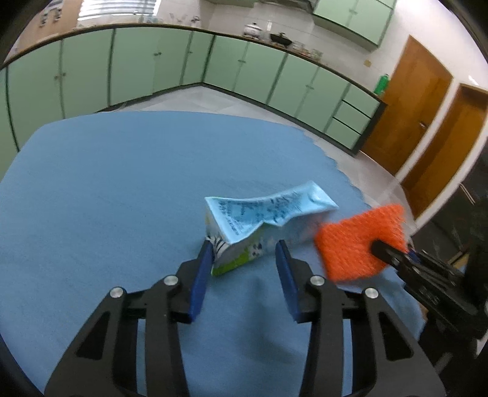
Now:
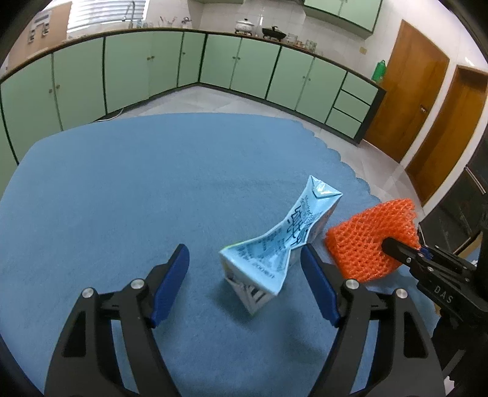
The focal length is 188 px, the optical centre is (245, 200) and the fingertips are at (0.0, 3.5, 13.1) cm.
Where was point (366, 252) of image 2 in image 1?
[353, 253]
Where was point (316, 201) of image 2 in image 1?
[310, 203]
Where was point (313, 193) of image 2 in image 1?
[308, 196]
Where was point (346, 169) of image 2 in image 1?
[342, 177]
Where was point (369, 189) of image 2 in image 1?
[362, 197]
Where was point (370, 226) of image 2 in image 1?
[358, 229]
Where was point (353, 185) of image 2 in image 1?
[347, 192]
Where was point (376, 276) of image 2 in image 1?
[363, 276]
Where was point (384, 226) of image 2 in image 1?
[372, 229]
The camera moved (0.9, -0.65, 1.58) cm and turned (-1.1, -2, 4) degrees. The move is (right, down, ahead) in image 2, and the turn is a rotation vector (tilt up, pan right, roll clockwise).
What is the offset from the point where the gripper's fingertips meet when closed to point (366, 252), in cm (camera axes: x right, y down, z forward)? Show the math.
Same point in image 1: (353, 253)
Lens distortion: too large to triangulate
Depth ≈ 14.6 cm
Right of the camera ≈ 11.4 cm
Down from the camera ≈ 4.9 cm
Offset = (right, down, depth) - fingertips = (11.4, 4.9, 14.6) - (0.0, 3.5, 13.1) = (11.4, 1.4, 1.5) cm
Between the fingers? no
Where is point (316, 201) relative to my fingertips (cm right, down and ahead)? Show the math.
Same point in image 1: (310, 203)
Lens distortion: small
Corrected for the turn = (310, 203) rotated by (1.1, 2, -4) degrees = (317, 195)
Disparity in y = 195 - 201 = -6 px, too small to triangulate
Depth ≈ 14.2 cm
Right of the camera ≈ 5.6 cm
Down from the camera ≈ 0.1 cm
Offset = (right, down, depth) - fingertips = (5.6, 0.1, 14.2) - (0.0, 3.5, 13.1) = (5.6, -3.4, 1.1) cm
Between the fingers? no
